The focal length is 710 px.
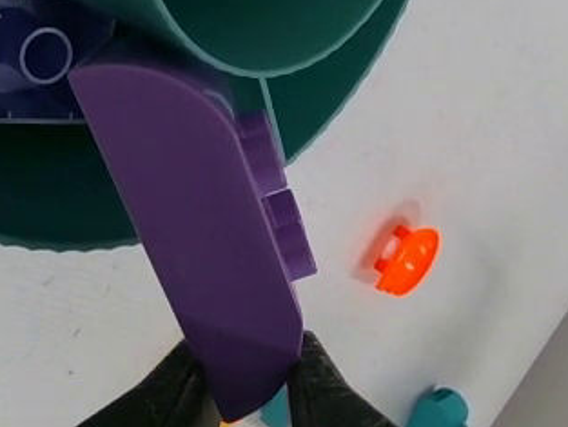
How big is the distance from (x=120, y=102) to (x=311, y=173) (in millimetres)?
246

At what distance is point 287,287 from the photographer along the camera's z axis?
4.44 inches

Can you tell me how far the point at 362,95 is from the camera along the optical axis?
348 millimetres

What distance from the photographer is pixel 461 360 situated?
65.8 centimetres

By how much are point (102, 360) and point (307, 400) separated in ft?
0.715

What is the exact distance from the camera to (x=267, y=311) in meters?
0.114

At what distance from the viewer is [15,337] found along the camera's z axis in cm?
25.7

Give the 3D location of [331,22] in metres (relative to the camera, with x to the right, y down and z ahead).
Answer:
(0.008, -0.033, 0.128)

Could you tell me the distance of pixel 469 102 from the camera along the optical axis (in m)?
0.431

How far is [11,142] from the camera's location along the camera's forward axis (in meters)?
0.162

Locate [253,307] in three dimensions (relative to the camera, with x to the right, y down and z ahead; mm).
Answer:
(-5, 15, 114)

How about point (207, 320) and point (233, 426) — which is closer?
point (207, 320)

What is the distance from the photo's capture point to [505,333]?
2.368ft

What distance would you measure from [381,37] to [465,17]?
22.9 cm

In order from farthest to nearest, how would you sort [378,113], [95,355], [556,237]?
1. [556,237]
2. [378,113]
3. [95,355]

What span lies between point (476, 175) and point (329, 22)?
38.0 centimetres

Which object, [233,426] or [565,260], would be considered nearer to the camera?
[233,426]

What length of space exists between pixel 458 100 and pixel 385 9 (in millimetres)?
256

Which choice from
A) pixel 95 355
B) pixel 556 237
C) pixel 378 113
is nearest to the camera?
pixel 95 355

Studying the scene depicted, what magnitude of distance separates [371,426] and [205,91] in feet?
0.171

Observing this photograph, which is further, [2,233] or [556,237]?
[556,237]

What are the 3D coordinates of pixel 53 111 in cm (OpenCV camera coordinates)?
(-5.5, -2.4, 17.0)

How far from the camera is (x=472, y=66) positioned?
413mm
